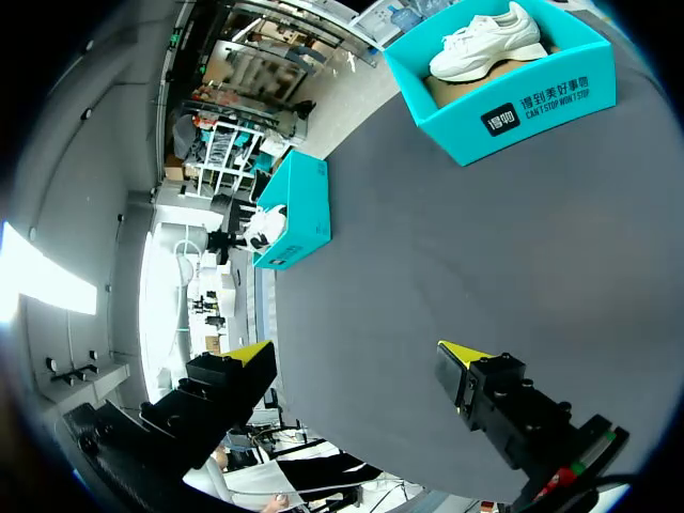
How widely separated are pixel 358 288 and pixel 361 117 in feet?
6.76

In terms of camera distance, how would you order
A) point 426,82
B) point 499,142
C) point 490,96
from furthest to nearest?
point 426,82
point 499,142
point 490,96

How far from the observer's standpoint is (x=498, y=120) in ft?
0.73

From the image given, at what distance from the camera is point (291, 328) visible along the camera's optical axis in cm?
82.0

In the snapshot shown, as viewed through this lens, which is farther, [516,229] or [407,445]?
[407,445]

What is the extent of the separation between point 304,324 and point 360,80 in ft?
8.91

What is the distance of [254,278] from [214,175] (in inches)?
147.54

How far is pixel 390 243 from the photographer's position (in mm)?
471

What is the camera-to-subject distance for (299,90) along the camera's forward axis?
12.107 ft

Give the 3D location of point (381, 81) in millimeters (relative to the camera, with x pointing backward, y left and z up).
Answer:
(-1741, -251, 1864)

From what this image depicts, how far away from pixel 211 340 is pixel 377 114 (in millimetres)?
4552

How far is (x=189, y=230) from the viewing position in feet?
1.92

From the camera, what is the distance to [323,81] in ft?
9.33

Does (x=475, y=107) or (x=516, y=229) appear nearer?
(x=475, y=107)

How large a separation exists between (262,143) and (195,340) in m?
3.71

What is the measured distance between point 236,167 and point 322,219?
13.028ft

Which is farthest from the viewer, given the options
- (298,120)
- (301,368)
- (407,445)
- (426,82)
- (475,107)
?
(298,120)

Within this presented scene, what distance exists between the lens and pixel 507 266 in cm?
28.0

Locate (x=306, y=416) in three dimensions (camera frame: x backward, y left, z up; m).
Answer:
(-0.701, 0.193, -0.585)

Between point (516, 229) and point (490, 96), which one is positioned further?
point (516, 229)

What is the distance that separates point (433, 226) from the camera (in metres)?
0.39

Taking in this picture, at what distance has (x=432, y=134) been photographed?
27.1cm

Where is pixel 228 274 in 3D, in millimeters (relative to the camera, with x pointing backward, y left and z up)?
(-2097, 1355, -113)
